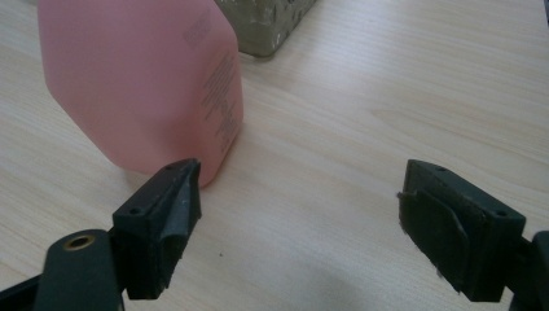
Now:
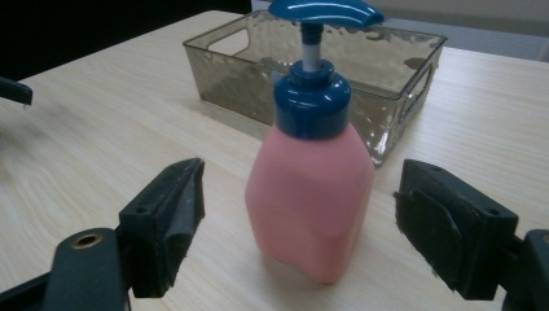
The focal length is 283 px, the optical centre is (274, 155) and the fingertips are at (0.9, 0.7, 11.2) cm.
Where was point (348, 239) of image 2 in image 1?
[202, 127]
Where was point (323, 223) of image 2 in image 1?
[153, 103]
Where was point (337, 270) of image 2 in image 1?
[206, 171]
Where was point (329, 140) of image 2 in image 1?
out of view
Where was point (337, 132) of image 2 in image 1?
out of view
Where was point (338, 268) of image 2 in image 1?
[208, 170]
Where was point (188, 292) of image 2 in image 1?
[16, 227]
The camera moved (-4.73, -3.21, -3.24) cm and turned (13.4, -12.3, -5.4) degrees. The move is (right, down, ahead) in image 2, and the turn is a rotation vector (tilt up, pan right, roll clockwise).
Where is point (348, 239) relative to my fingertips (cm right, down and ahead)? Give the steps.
In image 1: (202, 127)
Lens distortion: small
Without the rotation = (202, 127) rotated by (-13.4, 12.3, 5.4) degrees = (264, 190)
Shift in x = 264 - 348 = -84 px
Pixels from centre = 264 - 274 = -10 px
Depth = (focal length * move right - pixels from centre * move ahead) / shift = (283 * (-4.73) - (-10) * (-3.24)) / (-84) = (-1338.59 - 32.4) / (-84) = -1370.99 / (-84) = 16.3 cm
Right of the camera = (x - centre x) * depth / focal length = (348 - 274) * 16.3 / 283 = 4.3 cm
Down from the camera = (y - centre y) * depth / focal length = (239 - 155) * 16.3 / 283 = 4.8 cm
From the fingertips = (right, down, depth) - fingertips = (4.3, 4.8, 16.3) - (0.9, 0.7, 11.2) = (3.4, 4.1, 5.1) cm
Would the fingertips close on that exact spot? no
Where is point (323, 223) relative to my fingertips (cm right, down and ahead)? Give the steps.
In image 1: (153, 103)
Lens distortion: small
Without the rotation = (153, 103) rotated by (-13.4, 12.3, 5.4) degrees = (223, 164)
Shift in x = 223 - 323 = -100 px
Pixels from centre = 223 - 274 = -51 px
Depth = (focal length * move right - pixels from centre * move ahead) / shift = (283 * (-4.73) - (-51) * (-3.24)) / (-100) = (-1338.59 - 165.24) / (-100) = -1503.83 / (-100) = 15.0 cm
Right of the camera = (x - centre x) * depth / focal length = (323 - 274) * 15.0 / 283 = 2.6 cm
Down from the camera = (y - centre y) * depth / focal length = (223 - 155) * 15.0 / 283 = 3.6 cm
From the fingertips = (right, down, depth) - fingertips = (2.6, 3.6, 15.0) - (0.9, 0.7, 11.2) = (1.7, 2.9, 3.8) cm
Would the fingertips close on that exact spot? no
